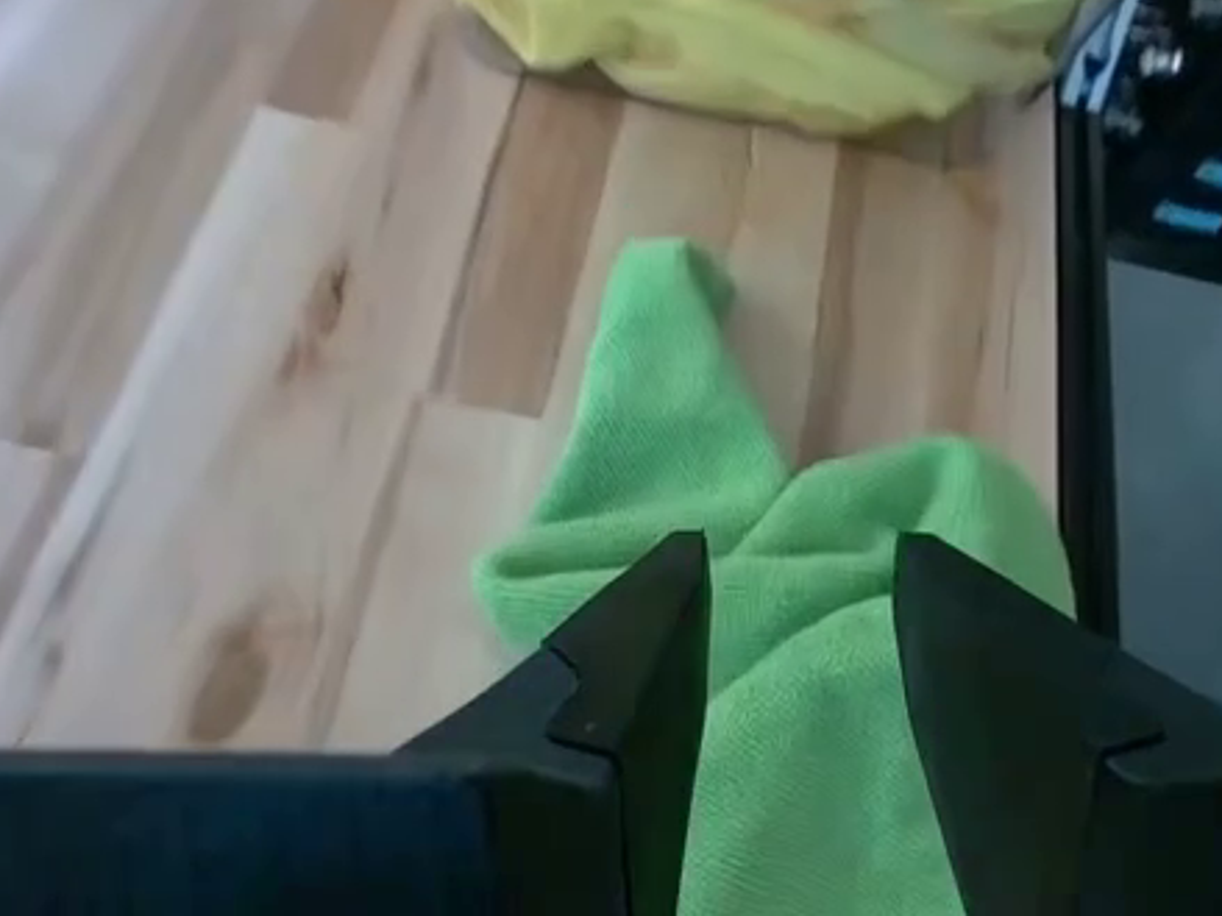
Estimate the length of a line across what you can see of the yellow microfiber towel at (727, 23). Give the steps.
Physical span ≈ 21.2 cm
Edges: (488, 23), (1064, 23)
Span in the image = 1064 − 488 = 576 px
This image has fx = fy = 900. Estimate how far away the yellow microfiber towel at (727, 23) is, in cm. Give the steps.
Depth = focal length × physical span / span in the image = 900 × 21.2 / 576 = 33.1 cm
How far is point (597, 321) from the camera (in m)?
0.324
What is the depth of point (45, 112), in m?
0.322
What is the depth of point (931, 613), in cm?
9.1
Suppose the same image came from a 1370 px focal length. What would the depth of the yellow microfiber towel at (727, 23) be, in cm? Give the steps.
Depth = focal length × physical span / span in the image = 1370 × 21.2 / 576 = 50.4 cm
